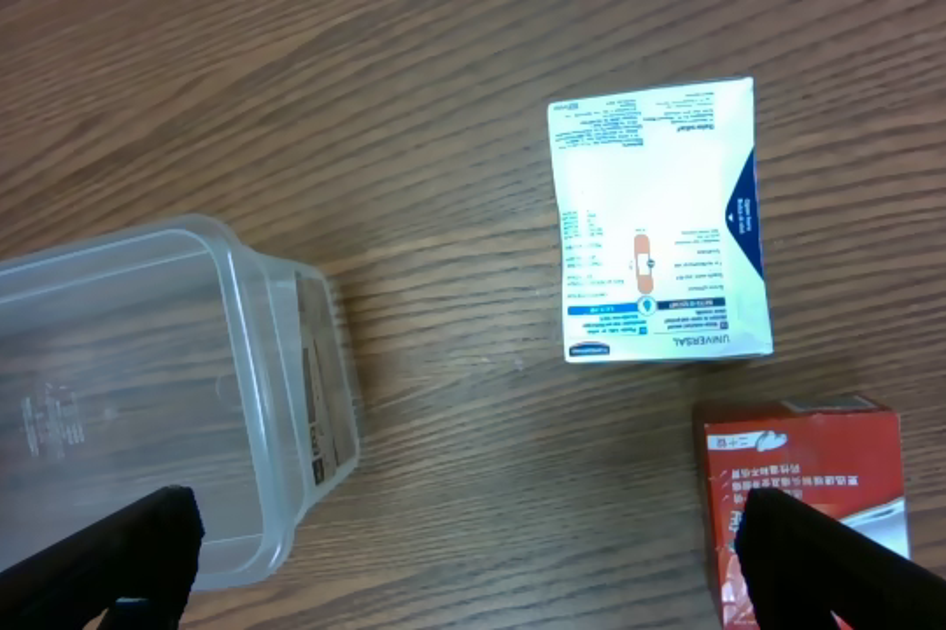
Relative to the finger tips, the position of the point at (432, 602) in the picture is lower.
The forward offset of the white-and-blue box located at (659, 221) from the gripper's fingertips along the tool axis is 15 cm.
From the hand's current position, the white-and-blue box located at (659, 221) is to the right.
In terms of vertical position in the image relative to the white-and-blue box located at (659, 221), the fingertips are further down.
